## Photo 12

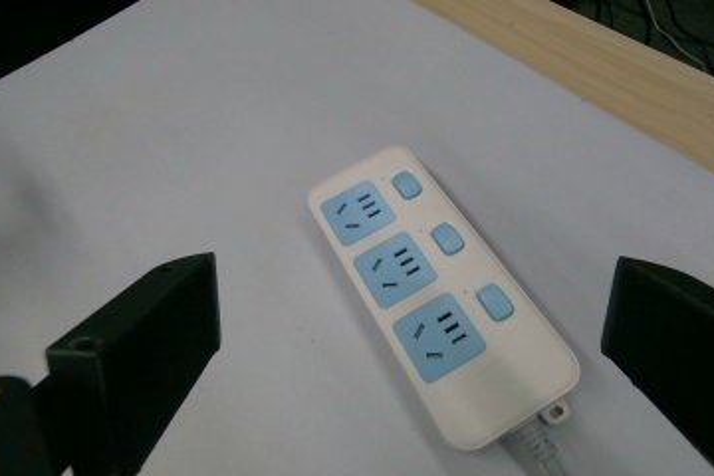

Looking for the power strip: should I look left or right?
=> right
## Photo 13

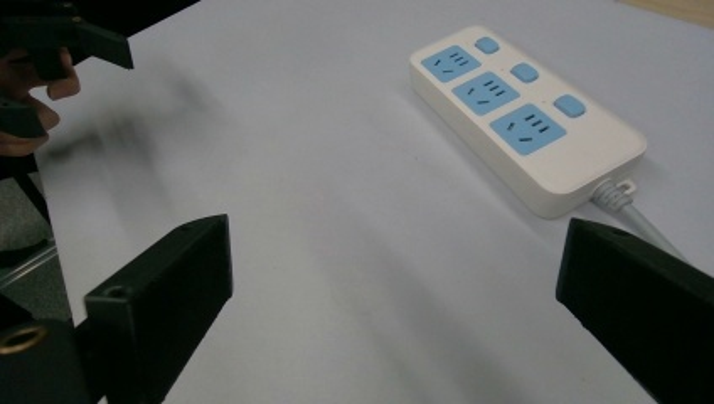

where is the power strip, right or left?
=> right
